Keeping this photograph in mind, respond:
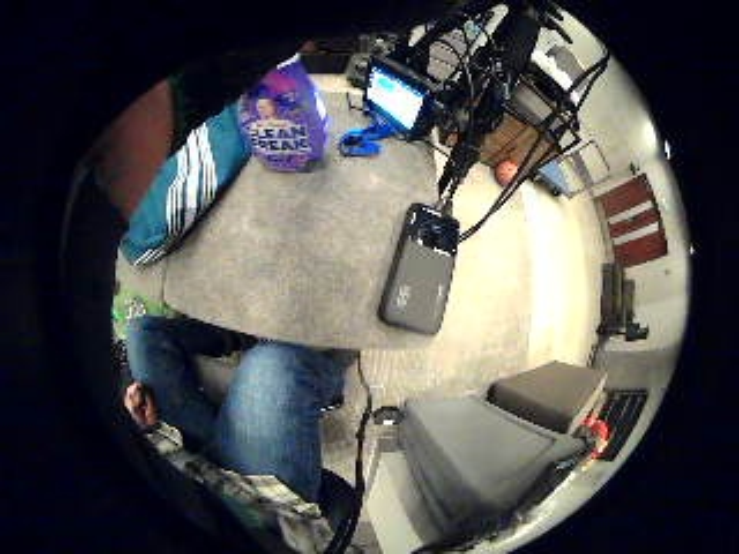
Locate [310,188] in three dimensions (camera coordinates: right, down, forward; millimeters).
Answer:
(-83, -102, 205)

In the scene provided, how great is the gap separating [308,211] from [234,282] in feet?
0.404

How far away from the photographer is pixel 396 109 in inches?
8.50

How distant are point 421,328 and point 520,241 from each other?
4.254 feet

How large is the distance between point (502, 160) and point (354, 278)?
159.3 centimetres

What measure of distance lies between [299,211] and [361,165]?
10.9 cm

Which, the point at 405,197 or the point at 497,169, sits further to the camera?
the point at 497,169

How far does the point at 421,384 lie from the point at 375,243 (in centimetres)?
85.6

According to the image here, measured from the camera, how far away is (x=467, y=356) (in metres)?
0.802

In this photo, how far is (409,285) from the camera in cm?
17.3

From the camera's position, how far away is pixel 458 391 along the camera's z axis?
0.758 metres

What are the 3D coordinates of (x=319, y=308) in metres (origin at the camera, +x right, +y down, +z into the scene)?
(-0.059, 0.045, 0.181)

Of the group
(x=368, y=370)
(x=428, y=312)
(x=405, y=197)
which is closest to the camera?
(x=428, y=312)

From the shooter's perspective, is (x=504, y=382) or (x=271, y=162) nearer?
(x=271, y=162)

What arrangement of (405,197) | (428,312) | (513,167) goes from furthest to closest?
(513,167) → (405,197) → (428,312)

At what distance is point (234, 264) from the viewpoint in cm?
17.0

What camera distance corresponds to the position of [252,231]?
0.594 feet

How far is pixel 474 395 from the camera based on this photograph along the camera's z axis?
0.750 metres

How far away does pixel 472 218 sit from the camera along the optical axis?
99.1 cm

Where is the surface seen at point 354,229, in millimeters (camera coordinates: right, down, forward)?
(-24, -44, 204)

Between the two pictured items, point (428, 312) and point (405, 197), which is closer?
point (428, 312)

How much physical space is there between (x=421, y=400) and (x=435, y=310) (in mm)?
844

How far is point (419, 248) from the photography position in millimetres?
182
